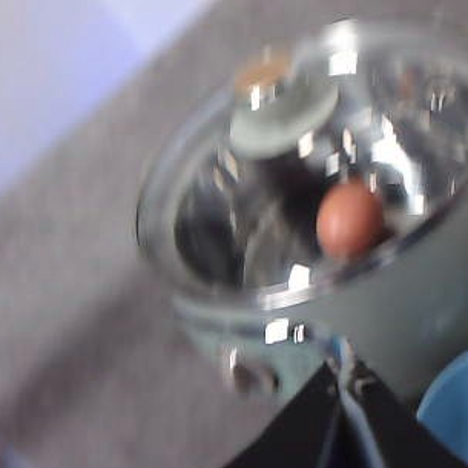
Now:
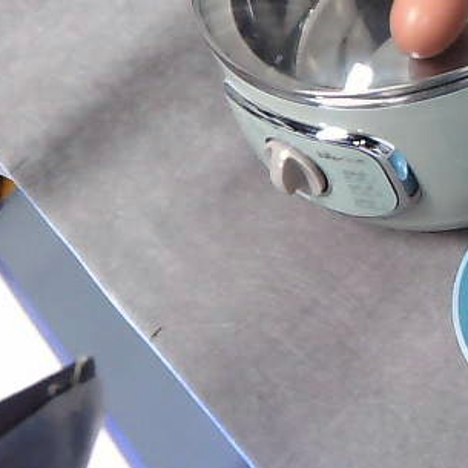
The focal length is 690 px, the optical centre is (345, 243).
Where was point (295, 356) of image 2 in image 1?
out of view
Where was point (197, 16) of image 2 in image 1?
[146, 259]
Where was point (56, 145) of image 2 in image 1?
[28, 394]
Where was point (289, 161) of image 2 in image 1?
[239, 365]
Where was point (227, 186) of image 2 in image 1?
[194, 407]
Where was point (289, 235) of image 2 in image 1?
hidden
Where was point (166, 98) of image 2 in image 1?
[131, 338]
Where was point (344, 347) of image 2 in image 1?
out of view
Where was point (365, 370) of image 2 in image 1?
out of view
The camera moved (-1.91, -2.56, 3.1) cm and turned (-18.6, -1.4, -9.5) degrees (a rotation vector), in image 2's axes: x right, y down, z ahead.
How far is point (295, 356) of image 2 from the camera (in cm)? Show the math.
Same point in image 1: out of view, so can't triangulate
Estimated depth ≈ 40.9 cm
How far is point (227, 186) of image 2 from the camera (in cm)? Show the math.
Same point in image 1: (194, 407)
Lens distortion: small
With the camera's turn undone = (194, 407) rotated by (18.6, 1.4, 9.5) degrees = (208, 155)
Disparity in y = 155 - 186 = -31 px
Pixels from centre = 155 - 243 = -88 px
Depth = (focal length × move down - pixels from centre × move ahead) / disparity = (690 × (-2.56) - (-88) × 3.1) / (-31) = (-1766.4 - (-272.8)) / (-31) = -1493.6 / (-31) = 48.2 cm
